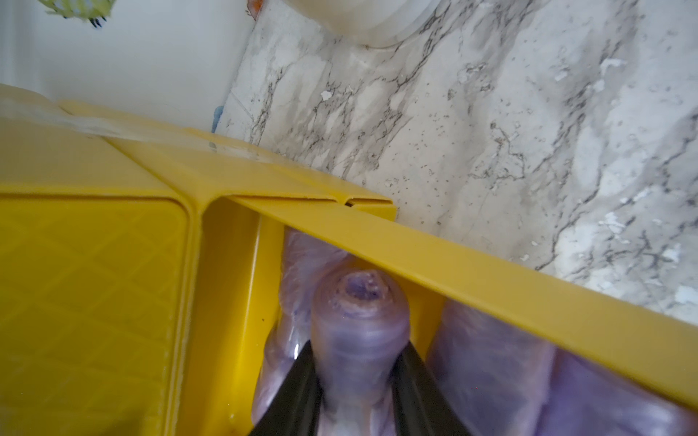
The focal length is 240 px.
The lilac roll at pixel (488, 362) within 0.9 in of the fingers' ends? No.
